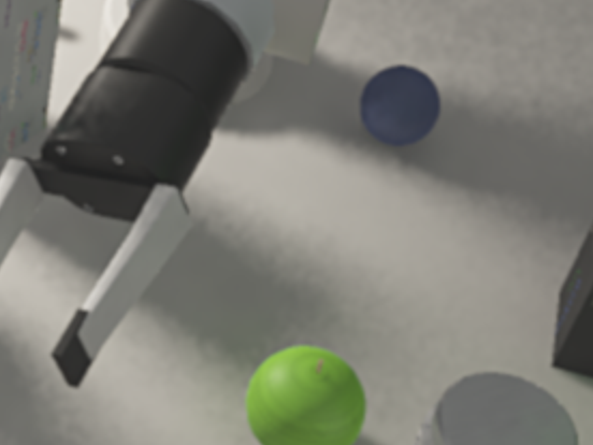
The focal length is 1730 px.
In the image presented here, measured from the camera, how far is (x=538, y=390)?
933mm

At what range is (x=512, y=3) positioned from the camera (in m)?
1.397

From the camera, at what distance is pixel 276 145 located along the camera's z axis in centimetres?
123.0

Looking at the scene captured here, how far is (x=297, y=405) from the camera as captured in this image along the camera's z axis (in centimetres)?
99.5

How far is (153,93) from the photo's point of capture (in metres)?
0.869
